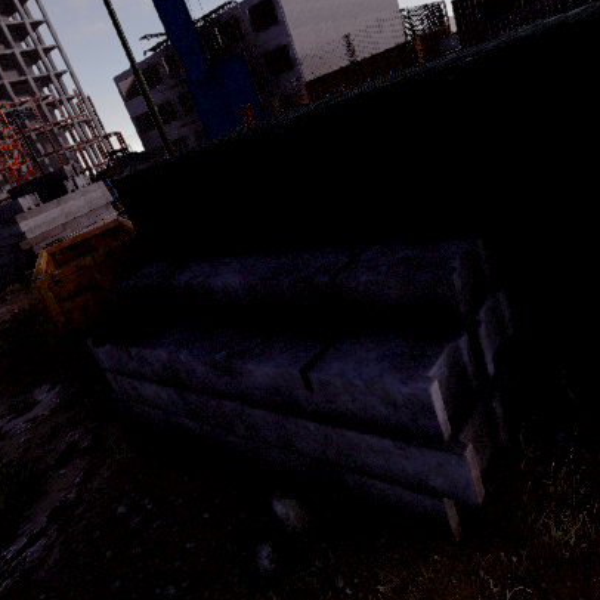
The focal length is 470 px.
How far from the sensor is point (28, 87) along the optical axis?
74.2 meters

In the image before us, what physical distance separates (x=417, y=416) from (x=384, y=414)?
0.73ft

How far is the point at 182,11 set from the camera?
41793 mm

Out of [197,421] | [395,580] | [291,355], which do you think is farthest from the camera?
[197,421]

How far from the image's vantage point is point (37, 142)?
234 feet

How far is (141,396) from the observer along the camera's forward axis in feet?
16.3

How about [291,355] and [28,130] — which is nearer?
[291,355]

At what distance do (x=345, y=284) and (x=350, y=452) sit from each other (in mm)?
1139

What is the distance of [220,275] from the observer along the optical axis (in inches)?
173

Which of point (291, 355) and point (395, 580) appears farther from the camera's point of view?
point (291, 355)

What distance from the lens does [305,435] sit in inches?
136

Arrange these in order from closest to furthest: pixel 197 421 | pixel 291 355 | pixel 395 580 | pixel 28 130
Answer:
1. pixel 395 580
2. pixel 291 355
3. pixel 197 421
4. pixel 28 130

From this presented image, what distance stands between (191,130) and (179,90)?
4228 millimetres

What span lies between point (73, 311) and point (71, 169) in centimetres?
1312

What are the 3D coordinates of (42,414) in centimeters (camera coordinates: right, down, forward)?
(-375, 165, 671)

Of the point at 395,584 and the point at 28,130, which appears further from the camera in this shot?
the point at 28,130

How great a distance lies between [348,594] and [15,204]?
17927mm

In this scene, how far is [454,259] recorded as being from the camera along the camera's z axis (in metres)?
3.04

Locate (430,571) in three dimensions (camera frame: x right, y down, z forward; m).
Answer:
(0.74, 1.55, 2.84)

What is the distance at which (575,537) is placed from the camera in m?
2.91

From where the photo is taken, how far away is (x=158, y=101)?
2014 inches

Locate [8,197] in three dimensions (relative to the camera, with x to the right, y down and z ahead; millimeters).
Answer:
(-42838, -15155, 66124)

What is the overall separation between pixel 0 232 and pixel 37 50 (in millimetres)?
73068
